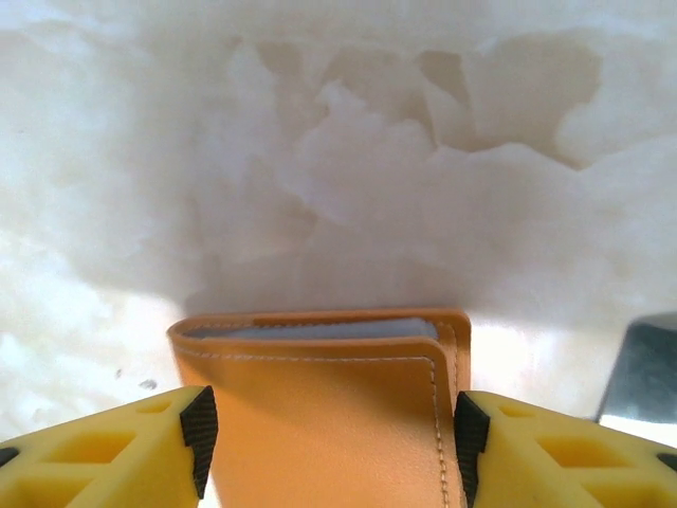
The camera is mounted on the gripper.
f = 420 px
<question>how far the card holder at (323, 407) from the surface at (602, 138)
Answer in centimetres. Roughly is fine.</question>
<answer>9cm</answer>
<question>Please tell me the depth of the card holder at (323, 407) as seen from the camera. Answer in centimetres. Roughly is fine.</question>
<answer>11cm</answer>
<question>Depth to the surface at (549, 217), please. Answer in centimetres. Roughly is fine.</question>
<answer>10cm</answer>
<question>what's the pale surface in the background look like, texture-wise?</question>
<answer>wrinkled and creased, like crumpled paper</answer>
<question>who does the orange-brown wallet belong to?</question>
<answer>Can't tell who owns it from the photo.</answer>
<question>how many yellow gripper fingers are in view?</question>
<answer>There are two yellow gripper fingers in view.</answer>
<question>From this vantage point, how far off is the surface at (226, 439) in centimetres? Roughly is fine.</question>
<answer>11cm</answer>
